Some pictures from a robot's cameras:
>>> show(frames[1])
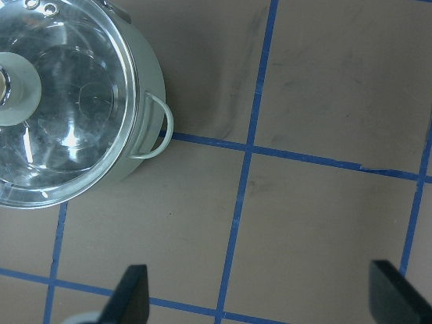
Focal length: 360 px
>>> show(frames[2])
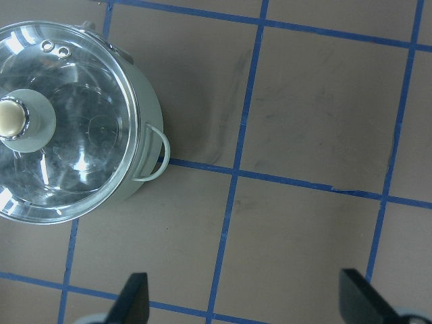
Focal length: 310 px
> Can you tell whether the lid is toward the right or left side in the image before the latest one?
left
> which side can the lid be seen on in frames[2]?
left
